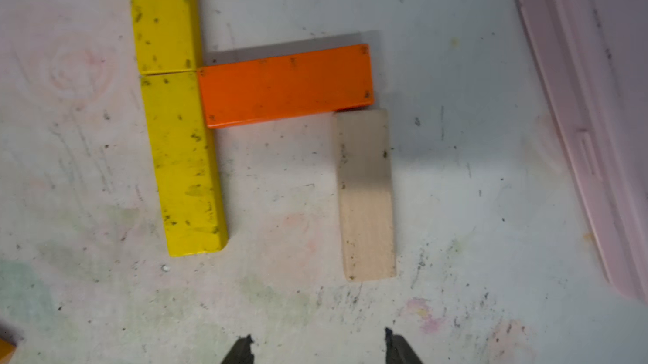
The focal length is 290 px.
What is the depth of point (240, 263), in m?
0.18
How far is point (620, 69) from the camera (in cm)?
14.2
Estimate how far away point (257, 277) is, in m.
0.18
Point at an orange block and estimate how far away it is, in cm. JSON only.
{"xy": [266, 89], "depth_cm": 15.4}
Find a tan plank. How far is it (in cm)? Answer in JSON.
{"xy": [359, 127], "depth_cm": 15.7}
